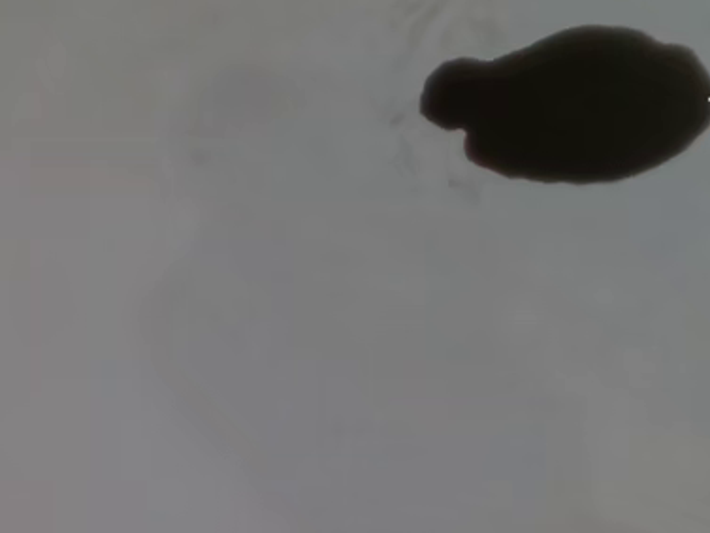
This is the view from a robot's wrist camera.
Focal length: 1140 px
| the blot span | 2.6in |
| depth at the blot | 12.2in |
